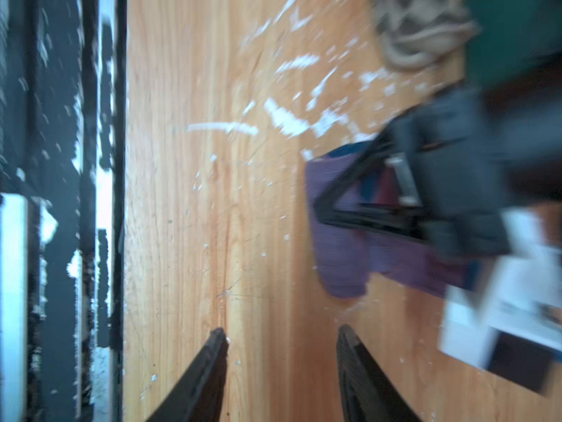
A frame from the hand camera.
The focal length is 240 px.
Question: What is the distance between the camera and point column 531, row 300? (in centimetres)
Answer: 11 cm

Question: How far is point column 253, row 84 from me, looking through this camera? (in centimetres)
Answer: 18 cm

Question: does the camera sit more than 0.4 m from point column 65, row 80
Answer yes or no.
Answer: no

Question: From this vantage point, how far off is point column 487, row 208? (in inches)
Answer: 3 in

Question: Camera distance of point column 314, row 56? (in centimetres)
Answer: 19 cm

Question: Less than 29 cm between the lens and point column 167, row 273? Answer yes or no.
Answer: yes

